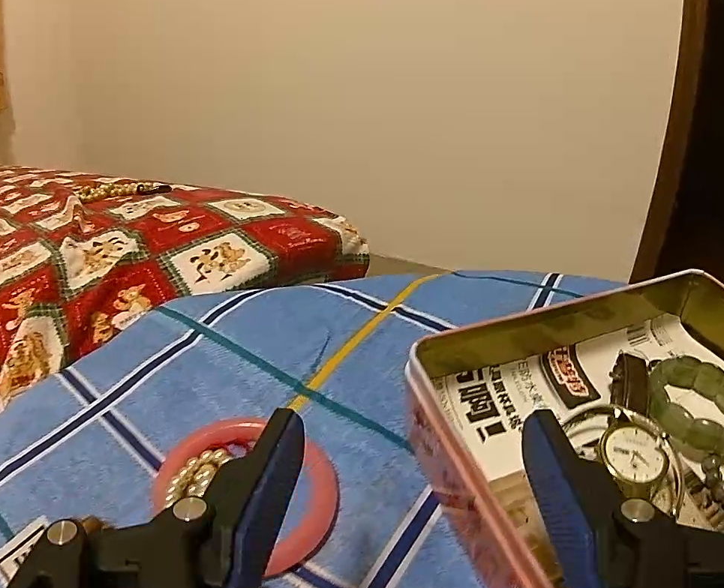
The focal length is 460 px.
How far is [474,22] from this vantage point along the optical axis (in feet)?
3.332

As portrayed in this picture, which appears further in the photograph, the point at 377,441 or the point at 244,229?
the point at 244,229

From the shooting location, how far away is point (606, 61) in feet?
3.007

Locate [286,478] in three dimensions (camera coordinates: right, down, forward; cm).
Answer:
(-1.8, 4.3, 10.1)

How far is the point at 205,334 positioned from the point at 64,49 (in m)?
2.200

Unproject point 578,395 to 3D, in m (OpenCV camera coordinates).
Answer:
(0.109, 0.052, 0.212)

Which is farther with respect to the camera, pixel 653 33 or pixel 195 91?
pixel 195 91

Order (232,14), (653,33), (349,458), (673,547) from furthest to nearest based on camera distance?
1. (232,14)
2. (653,33)
3. (349,458)
4. (673,547)

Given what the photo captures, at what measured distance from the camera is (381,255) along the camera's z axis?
147.6cm

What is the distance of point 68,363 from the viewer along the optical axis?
25.7cm

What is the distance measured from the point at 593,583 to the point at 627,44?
1.208m

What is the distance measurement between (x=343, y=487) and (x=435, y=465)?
40 mm

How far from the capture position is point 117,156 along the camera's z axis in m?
1.797

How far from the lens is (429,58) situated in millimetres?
1112

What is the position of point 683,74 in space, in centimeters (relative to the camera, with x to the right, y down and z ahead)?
(76.9, -54.9, 83.2)

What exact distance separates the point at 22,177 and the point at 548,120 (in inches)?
49.08

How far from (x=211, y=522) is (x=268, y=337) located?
0.586 ft

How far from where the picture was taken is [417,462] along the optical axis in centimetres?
19.1

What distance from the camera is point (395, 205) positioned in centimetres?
136.7

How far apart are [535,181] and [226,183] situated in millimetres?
1060

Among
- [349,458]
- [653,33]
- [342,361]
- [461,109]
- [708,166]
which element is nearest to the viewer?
[349,458]

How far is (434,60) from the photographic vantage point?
1108 mm
